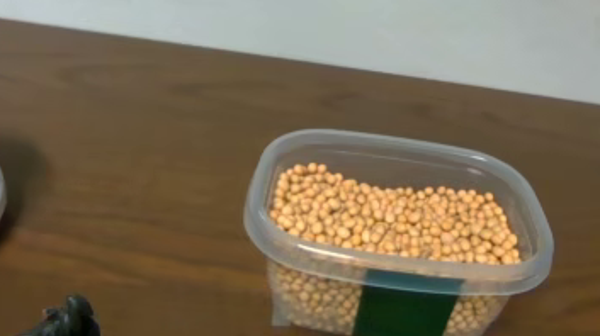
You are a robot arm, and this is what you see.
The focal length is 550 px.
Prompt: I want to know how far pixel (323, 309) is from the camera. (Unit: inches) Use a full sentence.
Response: The range from the camera to pixel (323, 309) is 11.2 in.

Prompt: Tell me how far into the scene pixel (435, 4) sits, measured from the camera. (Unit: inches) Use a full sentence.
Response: The distance between the camera and pixel (435, 4) comes out to 22.5 in.

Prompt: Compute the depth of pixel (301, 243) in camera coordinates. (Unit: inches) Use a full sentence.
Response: Seen from the camera, pixel (301, 243) lies at a depth of 10.0 in.

